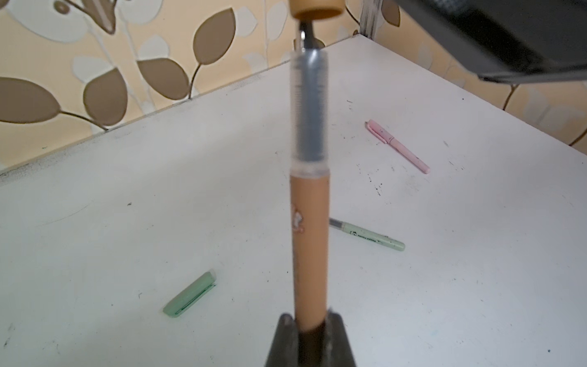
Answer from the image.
Let me know the depth of the tan pen at 310,251. In centimeters, please. Format: JSON
=> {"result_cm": 7.9}
Which is nearer in depth, the green pen at 368,236 or the table at 88,204? Format: JSON
=> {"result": "green pen"}
I want to know how far the green cap at 190,295 is from the camera. In centimeters, please. Format: JSON
=> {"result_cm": 32.4}
Now find how far the point at 223,185 is from the green pen at 368,236. In centimeters, please. Format: JSON
=> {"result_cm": 22.4}
Depth reading at the point at 572,224, in centimeters? Format: JSON
=> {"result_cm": 36.0}
Which is nearer to the camera, would you say: the point at 304,144 or the pink pen at 398,147? Format: JSON
=> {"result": "point at 304,144"}
Of the two, the point at 524,162 and the point at 108,122, which one is farther back? Format: JSON
=> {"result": "point at 108,122"}
Which is nearest the camera out of the point at 347,226 and the point at 34,158? Format: JSON
=> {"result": "point at 347,226"}
